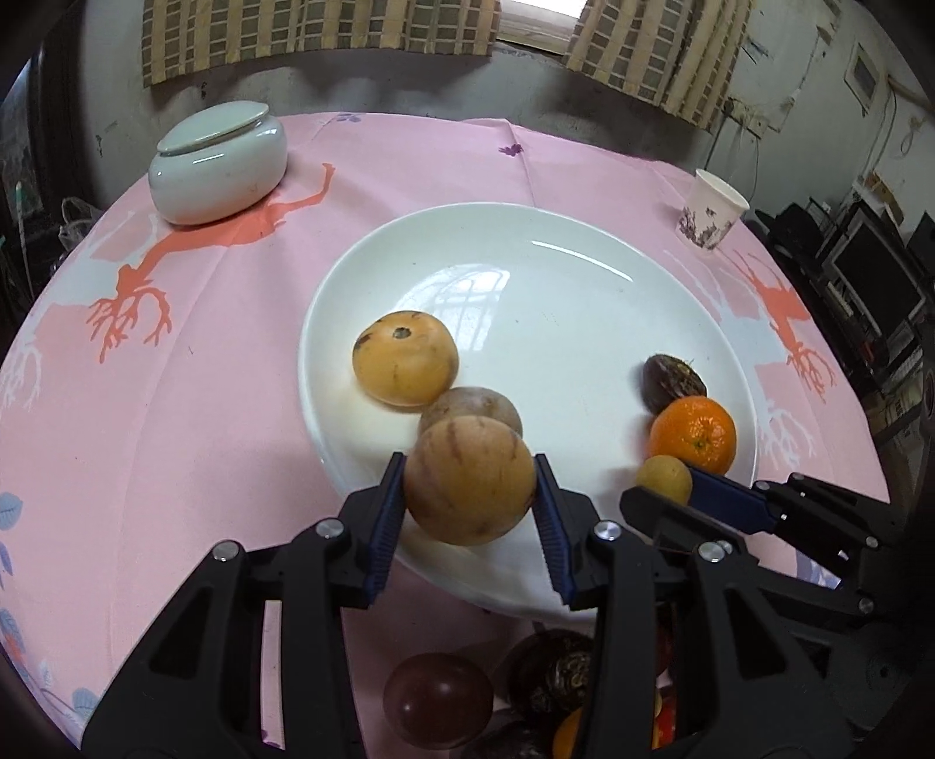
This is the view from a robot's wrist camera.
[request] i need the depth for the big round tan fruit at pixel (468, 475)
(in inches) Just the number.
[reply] 3.8
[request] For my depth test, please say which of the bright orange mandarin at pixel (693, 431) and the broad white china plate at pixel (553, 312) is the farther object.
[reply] broad white china plate
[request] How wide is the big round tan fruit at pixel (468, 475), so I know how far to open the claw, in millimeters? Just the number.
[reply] 40
